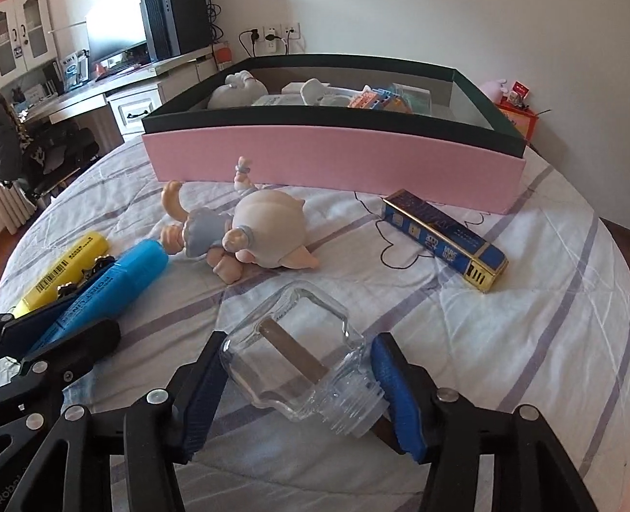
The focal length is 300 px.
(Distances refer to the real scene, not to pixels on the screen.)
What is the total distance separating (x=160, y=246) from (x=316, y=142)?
113 mm

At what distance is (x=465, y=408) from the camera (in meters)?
0.069

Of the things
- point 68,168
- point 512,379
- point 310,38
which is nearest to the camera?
point 512,379

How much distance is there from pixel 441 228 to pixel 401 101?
0.089 m

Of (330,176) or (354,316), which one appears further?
(330,176)

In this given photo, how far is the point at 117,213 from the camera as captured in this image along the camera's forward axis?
19.5 centimetres

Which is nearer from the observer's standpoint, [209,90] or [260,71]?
[209,90]

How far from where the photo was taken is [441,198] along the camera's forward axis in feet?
0.618

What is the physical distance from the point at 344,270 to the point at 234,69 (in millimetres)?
306

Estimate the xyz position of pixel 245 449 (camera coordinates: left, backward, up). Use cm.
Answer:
(2.5, -9.1, -7.1)

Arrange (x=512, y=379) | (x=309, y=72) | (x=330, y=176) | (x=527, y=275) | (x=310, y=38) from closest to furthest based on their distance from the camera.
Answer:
(x=512, y=379)
(x=527, y=275)
(x=330, y=176)
(x=309, y=72)
(x=310, y=38)

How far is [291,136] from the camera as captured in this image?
7.10 inches

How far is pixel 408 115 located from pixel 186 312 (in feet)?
0.536

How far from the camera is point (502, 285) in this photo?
139 millimetres

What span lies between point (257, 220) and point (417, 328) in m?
0.089

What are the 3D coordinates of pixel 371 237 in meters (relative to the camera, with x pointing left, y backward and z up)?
(-0.033, -0.169, 0.011)

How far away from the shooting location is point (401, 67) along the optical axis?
0.315 metres

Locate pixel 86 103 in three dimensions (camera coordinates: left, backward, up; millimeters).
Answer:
(988, -895, 688)

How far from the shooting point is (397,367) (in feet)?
0.301

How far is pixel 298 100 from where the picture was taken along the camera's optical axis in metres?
0.242

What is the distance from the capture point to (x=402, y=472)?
0.272 feet

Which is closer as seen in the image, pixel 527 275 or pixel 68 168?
pixel 527 275

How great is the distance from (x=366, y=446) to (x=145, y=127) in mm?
252
